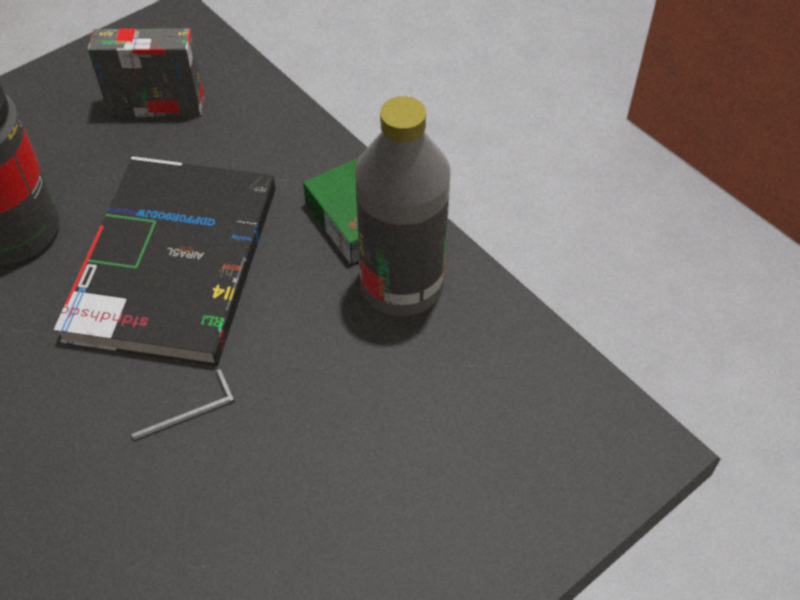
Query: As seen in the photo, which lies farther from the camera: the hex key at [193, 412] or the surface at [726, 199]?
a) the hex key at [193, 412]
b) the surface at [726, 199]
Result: b
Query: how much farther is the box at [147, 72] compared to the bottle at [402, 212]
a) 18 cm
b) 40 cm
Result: a
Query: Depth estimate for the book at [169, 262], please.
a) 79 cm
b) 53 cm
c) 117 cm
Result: a
